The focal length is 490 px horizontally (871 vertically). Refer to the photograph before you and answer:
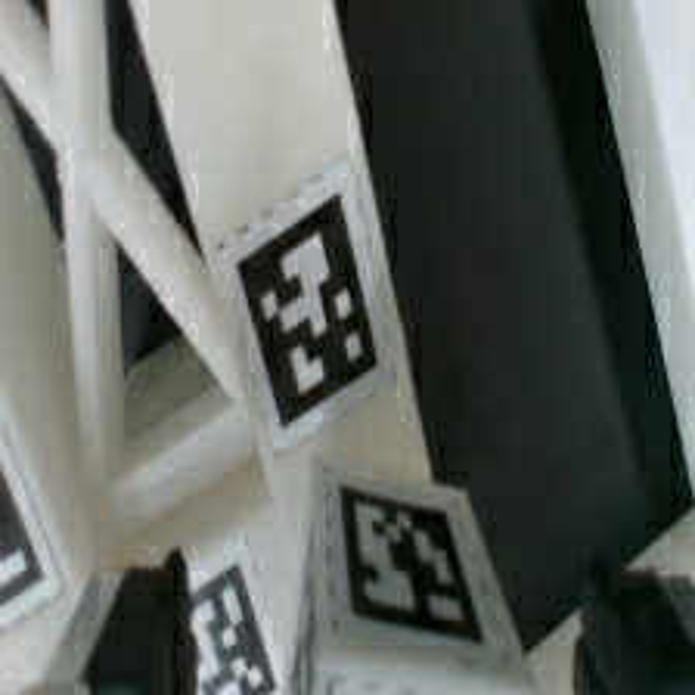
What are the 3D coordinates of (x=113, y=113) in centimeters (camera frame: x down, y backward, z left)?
(-4.6, -17.7, 8.6)

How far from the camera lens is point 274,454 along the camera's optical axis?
97mm

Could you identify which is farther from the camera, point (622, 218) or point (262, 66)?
point (622, 218)

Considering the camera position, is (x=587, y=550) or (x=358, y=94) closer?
(x=358, y=94)

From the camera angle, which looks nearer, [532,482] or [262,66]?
[262,66]

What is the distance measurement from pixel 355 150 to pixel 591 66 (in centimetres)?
13.7

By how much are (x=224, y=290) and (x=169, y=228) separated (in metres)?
0.02

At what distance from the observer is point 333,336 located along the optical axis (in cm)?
9.2

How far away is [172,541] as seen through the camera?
105 millimetres

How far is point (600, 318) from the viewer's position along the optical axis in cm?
20.3

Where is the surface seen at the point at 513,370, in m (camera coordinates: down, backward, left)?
(0.007, -0.205, -0.067)

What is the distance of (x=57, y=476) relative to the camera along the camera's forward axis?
10.2 cm

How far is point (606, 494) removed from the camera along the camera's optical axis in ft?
0.72

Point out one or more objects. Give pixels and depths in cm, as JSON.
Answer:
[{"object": "white chair", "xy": [94, 234], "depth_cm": 9.8}, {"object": "black table", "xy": [513, 249], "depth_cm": 19.5}]

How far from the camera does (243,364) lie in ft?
0.31

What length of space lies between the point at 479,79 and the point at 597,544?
0.432ft

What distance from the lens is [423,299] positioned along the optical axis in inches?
7.78

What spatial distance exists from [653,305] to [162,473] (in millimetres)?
193
